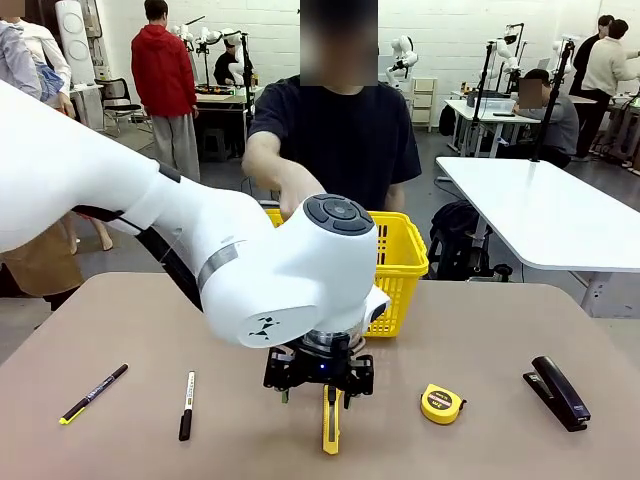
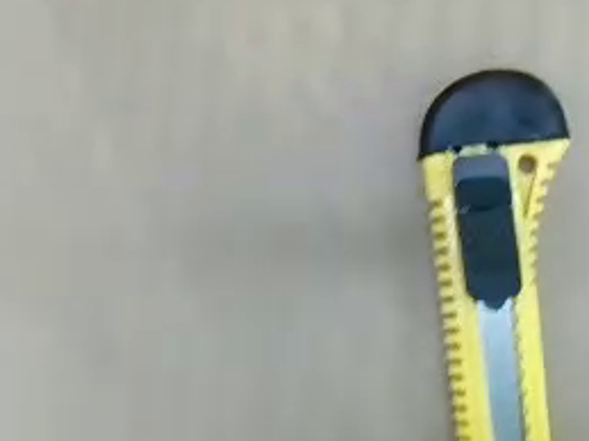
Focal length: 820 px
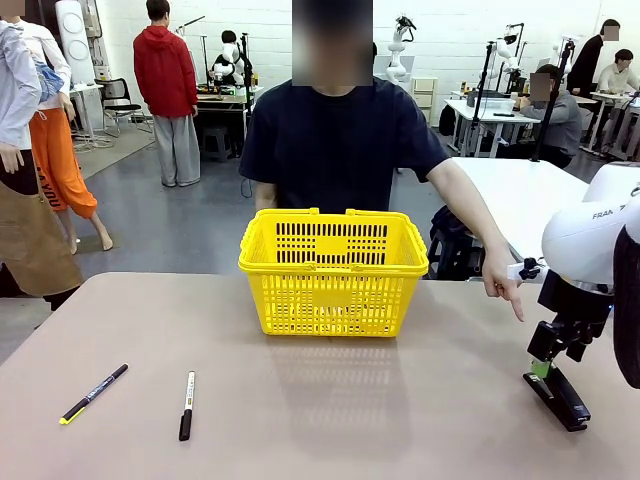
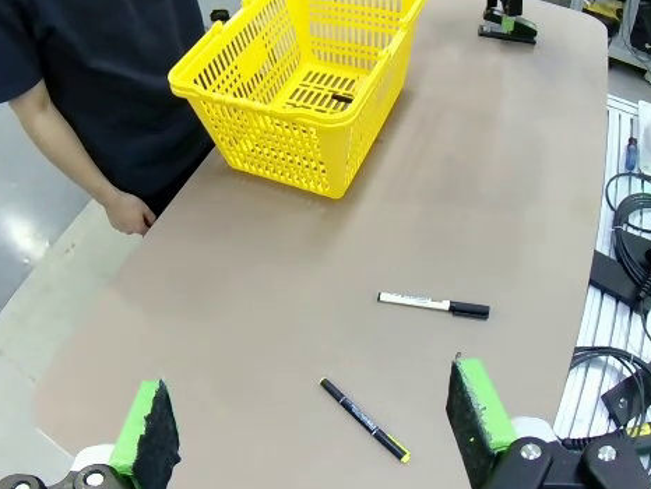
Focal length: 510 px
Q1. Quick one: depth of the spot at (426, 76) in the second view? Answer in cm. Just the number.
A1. 20.8

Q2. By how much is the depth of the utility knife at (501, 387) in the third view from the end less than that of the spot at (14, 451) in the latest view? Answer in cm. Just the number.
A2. 116.9

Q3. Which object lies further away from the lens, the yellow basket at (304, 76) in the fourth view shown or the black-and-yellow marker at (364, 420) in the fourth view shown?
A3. yellow basket

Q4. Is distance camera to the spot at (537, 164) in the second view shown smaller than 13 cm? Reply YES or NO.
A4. NO

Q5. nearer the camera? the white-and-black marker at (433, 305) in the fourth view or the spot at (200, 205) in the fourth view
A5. white-and-black marker at (433, 305) in the fourth view

